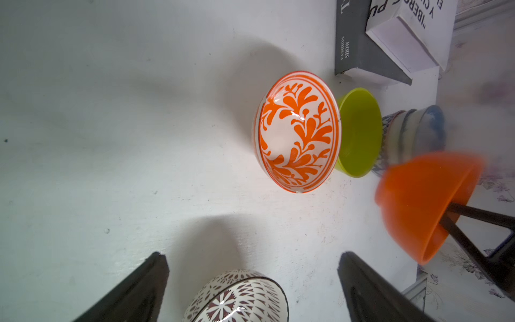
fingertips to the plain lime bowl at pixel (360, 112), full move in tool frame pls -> 0.158 meters to the right; 0.024 meters up; 0.207 meters forward
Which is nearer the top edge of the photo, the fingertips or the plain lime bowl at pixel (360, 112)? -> the plain lime bowl at pixel (360, 112)
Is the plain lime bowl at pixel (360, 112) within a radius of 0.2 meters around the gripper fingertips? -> nope
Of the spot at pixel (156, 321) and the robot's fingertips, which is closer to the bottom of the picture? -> the spot at pixel (156, 321)
